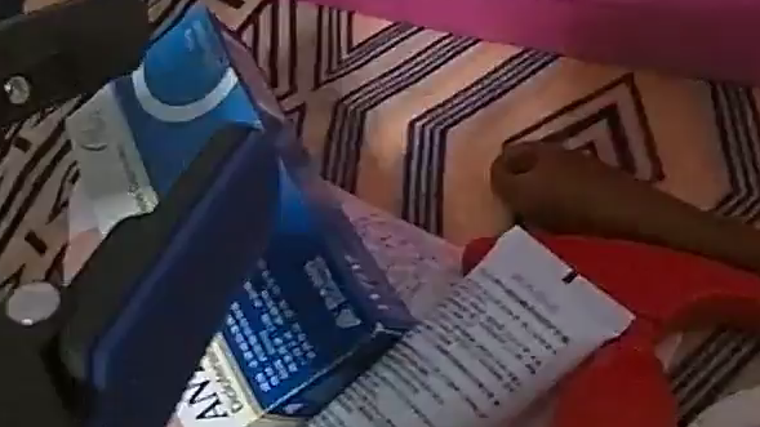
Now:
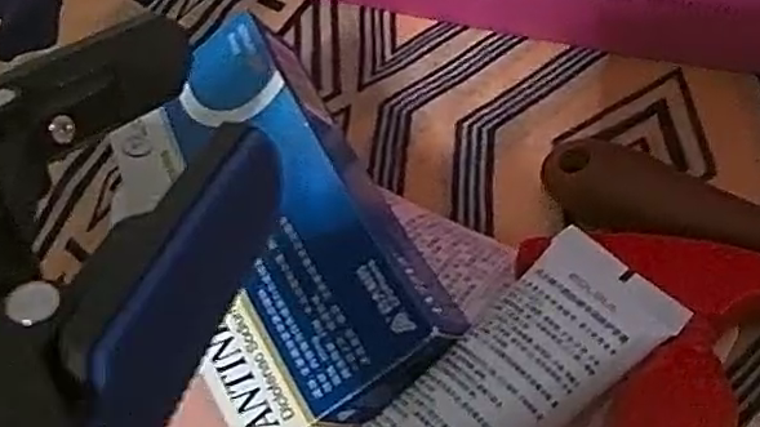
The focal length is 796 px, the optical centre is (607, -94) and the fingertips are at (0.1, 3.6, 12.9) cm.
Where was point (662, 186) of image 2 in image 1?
[610, 189]
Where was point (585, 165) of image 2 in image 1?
[532, 167]
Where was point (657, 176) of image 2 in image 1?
[605, 179]
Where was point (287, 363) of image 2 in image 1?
[236, 356]
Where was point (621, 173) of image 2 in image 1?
[569, 176]
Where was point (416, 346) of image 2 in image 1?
[360, 341]
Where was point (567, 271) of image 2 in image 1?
[510, 271]
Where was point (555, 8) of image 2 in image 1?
[512, 11]
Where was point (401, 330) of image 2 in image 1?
[347, 326]
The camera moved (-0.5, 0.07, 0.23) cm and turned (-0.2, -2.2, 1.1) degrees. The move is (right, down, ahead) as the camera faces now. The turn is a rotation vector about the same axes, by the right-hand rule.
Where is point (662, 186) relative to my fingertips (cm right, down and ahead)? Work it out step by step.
Same point in image 1: (610, 189)
Lens distortion: too large to triangulate
Depth by eye ≈ 20.0 cm
Right of the camera ≈ 1.4 cm
Down from the camera ≈ 7.4 cm
Offset = (right, down, depth) - fingertips = (1.4, 7.4, 20.0) - (0.1, 3.6, 12.9) = (1.3, 3.8, 7.1) cm
Is that point where the fingertips would close? no
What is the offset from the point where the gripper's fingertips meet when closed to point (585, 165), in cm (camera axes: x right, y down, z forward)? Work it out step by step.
Same point in image 1: (532, 167)
Lens distortion: too large to triangulate
Depth by eye ≈ 21.2 cm
Right of the camera ≈ -0.6 cm
Down from the camera ≈ 7.2 cm
Offset = (right, down, depth) - fingertips = (-0.6, 7.2, 21.2) - (0.1, 3.6, 12.9) = (-0.7, 3.6, 8.3) cm
Is that point where the fingertips would close? no
